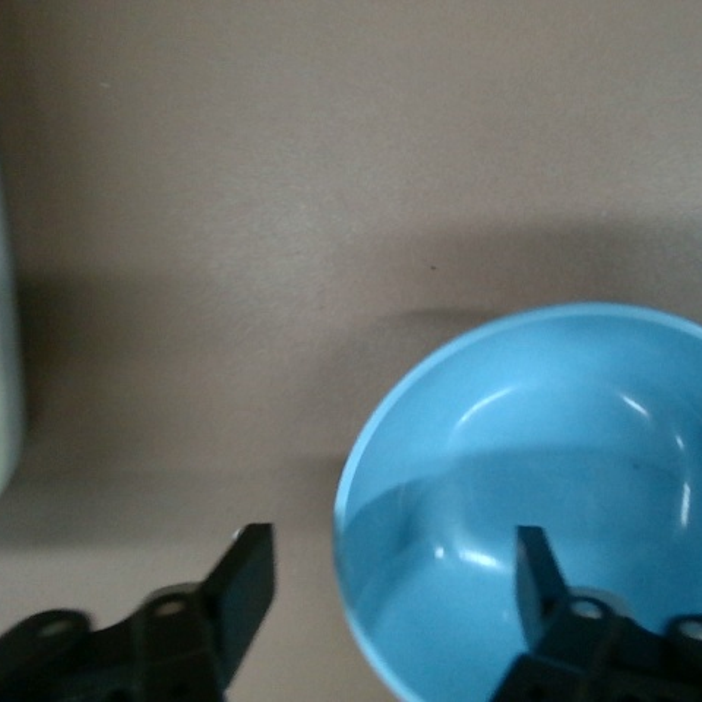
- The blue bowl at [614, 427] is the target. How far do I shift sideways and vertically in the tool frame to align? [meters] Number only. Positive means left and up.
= [-0.073, 0.036]
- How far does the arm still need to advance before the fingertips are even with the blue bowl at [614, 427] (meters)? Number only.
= 0.030
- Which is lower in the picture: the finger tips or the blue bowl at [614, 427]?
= the finger tips
